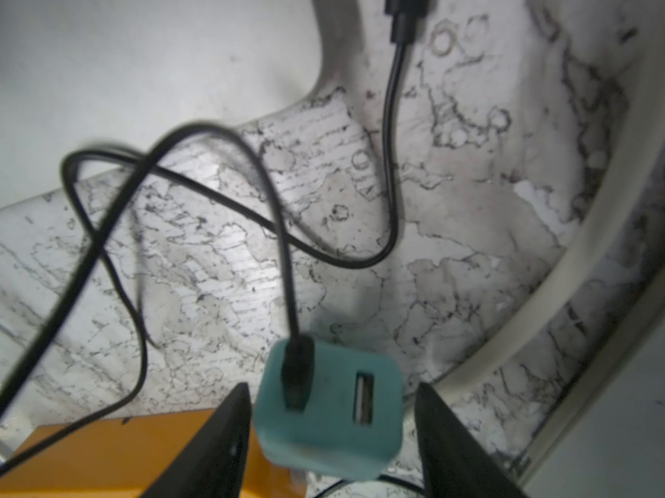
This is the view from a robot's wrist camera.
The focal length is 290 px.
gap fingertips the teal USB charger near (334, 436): 1.2 cm
